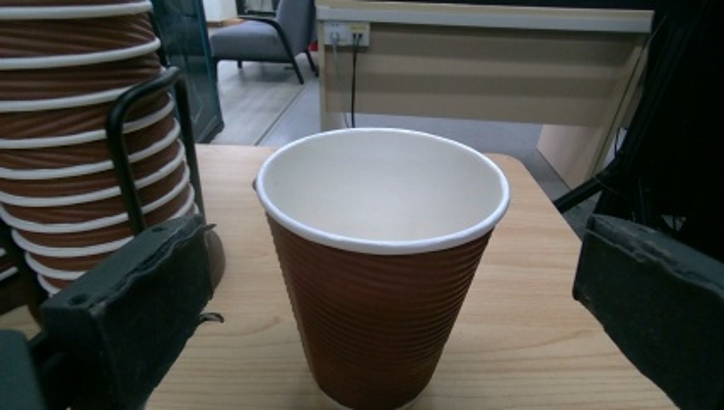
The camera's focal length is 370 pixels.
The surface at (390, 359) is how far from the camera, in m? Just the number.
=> 0.138
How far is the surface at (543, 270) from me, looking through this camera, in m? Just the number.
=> 0.252
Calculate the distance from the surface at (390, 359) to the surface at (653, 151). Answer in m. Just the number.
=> 1.365
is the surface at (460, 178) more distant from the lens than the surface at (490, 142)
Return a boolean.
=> false
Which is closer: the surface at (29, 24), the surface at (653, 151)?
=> surface at (29, 24)
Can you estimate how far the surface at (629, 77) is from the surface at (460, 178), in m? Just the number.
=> 1.654
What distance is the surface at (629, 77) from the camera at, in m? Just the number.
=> 1.400
